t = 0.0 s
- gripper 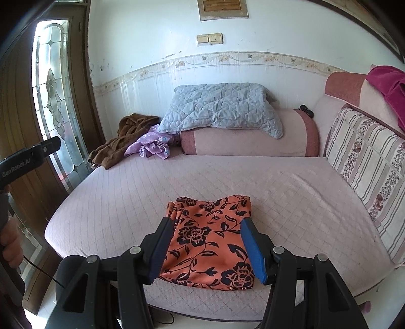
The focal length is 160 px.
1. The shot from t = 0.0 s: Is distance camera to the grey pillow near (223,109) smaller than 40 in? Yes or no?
Yes
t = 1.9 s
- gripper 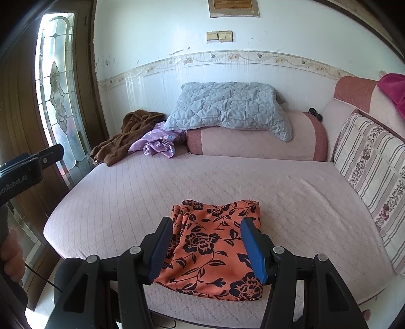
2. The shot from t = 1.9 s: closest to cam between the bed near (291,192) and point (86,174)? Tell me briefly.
The bed near (291,192), I think.
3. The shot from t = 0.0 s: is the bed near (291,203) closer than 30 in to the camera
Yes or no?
Yes
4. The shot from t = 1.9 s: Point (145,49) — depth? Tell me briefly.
Estimated at 31.4 in.
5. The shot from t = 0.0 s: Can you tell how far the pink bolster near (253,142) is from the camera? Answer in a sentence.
It's 30.1 in away.
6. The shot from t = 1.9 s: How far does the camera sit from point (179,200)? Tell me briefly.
Depth: 20.8 in.
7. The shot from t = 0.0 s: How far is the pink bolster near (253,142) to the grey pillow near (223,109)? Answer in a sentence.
The distance is about 9.0 in.
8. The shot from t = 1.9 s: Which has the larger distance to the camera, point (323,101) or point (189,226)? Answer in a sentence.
I'd go with point (323,101).
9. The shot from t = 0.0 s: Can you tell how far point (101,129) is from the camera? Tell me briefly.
Maybe 44.6 in.
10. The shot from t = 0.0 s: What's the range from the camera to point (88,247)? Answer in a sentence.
The depth is 14.0 in.
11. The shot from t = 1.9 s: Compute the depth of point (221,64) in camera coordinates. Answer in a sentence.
It's 31.4 in away.
